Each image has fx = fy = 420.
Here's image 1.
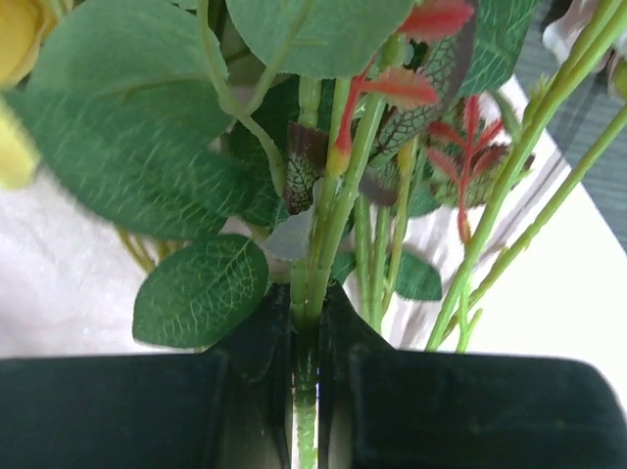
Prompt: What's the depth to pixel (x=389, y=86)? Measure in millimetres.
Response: I'd say 85 mm.

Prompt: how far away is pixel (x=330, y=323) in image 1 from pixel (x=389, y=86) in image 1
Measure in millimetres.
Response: ~54 mm

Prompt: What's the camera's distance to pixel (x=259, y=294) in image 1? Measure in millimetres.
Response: Approximately 107 mm.

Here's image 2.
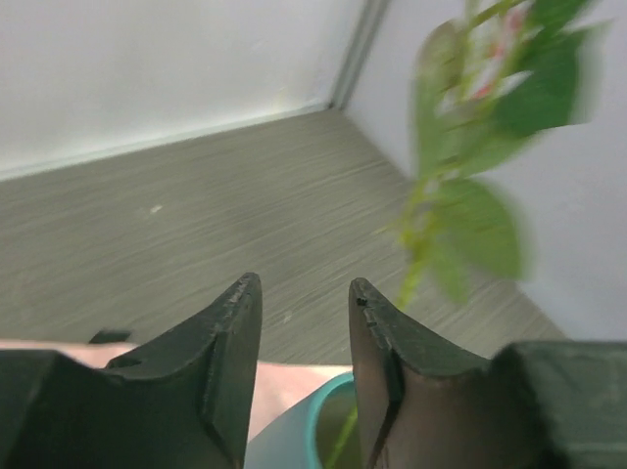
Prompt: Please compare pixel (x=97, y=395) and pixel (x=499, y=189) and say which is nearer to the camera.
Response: That's pixel (x=97, y=395).

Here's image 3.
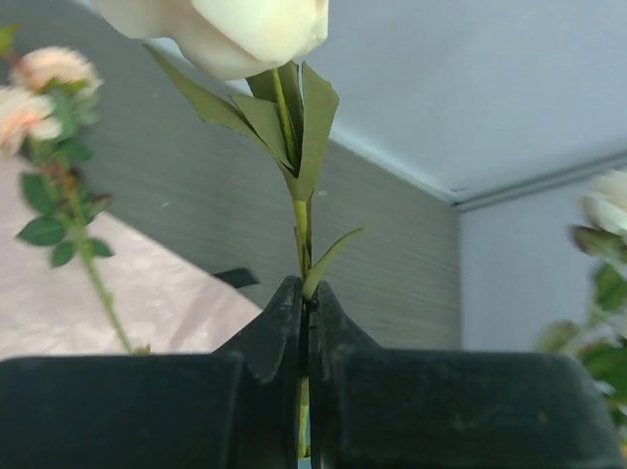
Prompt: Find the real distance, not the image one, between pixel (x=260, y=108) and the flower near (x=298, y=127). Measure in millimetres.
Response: Looks like 11 mm.

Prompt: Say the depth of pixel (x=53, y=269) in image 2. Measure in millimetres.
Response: That's 434 mm.

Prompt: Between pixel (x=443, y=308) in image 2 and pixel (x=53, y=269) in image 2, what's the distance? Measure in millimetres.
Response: Around 455 mm, point to point.

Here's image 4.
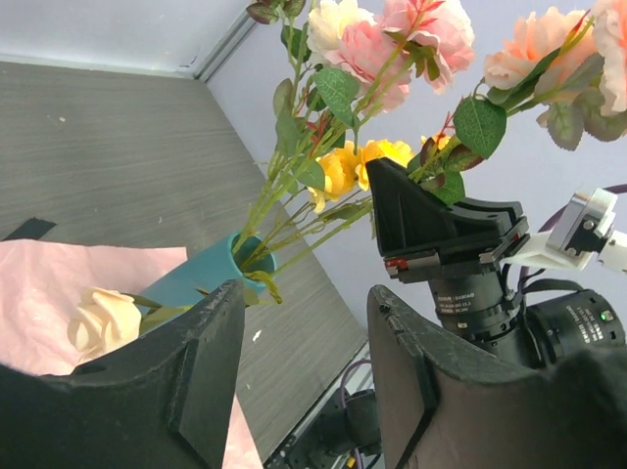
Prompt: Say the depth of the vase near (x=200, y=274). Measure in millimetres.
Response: The vase near (x=200, y=274) sits about 471 mm away.

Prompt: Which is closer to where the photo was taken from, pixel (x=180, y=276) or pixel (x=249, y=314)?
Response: Looks like pixel (x=180, y=276).

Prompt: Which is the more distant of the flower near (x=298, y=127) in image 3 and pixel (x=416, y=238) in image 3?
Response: That would be pixel (x=416, y=238) in image 3.

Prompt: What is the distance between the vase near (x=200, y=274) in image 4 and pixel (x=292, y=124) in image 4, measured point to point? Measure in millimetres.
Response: 197 mm

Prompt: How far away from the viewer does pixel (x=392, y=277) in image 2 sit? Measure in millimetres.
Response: Somewhere near 556 mm.

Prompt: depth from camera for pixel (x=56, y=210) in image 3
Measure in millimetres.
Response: About 430 mm from the camera.

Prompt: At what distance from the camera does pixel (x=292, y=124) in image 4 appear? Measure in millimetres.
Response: Around 395 mm.

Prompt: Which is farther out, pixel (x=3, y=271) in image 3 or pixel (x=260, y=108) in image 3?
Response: Pixel (x=3, y=271) in image 3 is further away.

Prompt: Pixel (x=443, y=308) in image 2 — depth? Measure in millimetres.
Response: The camera is 546 mm from pixel (x=443, y=308) in image 2.

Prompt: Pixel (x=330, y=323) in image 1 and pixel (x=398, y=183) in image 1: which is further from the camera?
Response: Farther: pixel (x=398, y=183) in image 1

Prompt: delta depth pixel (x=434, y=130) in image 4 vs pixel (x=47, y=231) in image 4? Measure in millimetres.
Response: Around 266 mm, I think.

